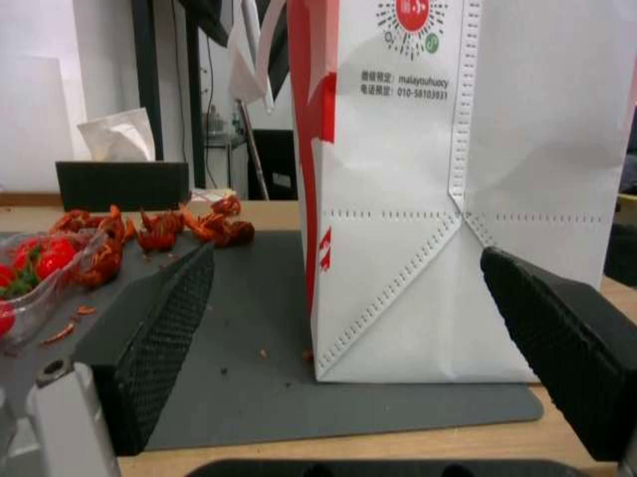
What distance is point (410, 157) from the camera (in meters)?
0.212

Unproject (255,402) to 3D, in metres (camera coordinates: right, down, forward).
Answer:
(-0.046, 0.088, 0.223)

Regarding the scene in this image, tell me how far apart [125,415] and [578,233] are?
0.271 m

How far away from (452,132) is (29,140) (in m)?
0.851

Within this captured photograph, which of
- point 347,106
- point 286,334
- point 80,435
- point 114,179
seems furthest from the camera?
point 114,179

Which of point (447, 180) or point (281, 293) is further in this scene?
point (281, 293)

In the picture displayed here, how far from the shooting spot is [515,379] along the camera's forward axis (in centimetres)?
24.5

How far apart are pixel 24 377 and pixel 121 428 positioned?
254 mm

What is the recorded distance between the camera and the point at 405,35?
19.8 cm

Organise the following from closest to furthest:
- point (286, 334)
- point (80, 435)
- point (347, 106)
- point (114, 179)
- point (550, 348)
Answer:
point (80, 435) → point (550, 348) → point (347, 106) → point (286, 334) → point (114, 179)

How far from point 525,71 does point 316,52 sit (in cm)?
13.4

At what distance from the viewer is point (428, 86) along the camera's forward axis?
0.205 m

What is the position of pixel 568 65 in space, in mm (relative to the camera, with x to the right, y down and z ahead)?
(157, -81, 202)

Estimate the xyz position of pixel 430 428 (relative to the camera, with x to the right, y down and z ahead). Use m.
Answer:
(0.072, 0.096, 0.210)

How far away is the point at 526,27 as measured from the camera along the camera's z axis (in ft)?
0.652

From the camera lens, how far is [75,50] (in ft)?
2.336

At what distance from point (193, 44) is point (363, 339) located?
1.249 m

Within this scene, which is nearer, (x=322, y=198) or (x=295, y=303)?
(x=322, y=198)

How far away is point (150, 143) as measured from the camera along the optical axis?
0.717 m

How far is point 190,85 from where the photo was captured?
3.837 ft

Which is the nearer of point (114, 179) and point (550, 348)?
point (550, 348)

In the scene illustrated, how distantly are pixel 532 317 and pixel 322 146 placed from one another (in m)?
0.142

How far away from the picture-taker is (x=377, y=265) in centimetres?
22.2
